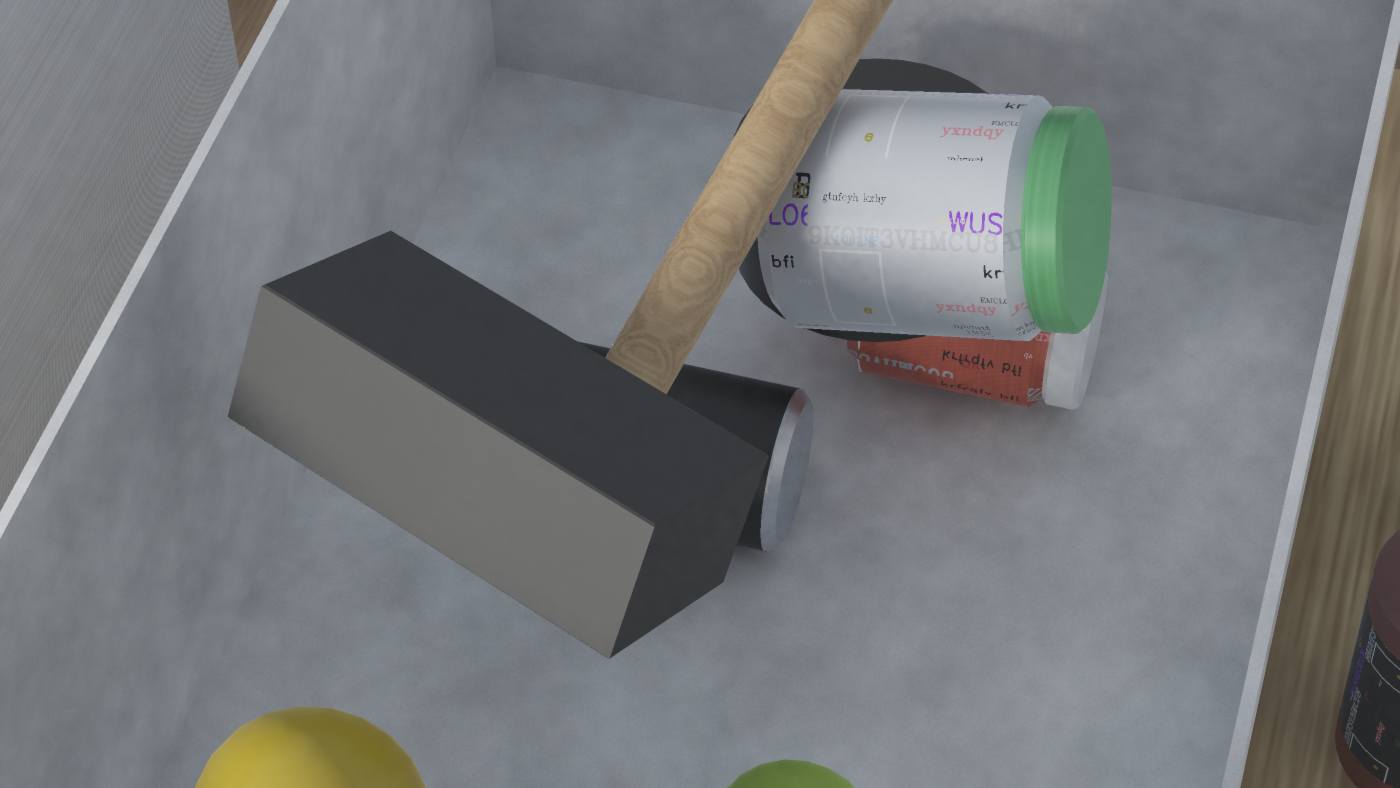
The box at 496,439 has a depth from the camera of 1.04 m.
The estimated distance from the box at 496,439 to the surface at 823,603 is 0.27 m.
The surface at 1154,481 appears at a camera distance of 1.30 m.
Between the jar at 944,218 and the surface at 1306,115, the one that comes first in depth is the jar at 944,218.
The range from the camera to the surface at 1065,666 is 1.25 m.
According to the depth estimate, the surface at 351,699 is 1.24 m from the camera.
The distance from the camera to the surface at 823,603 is 1.27 m.
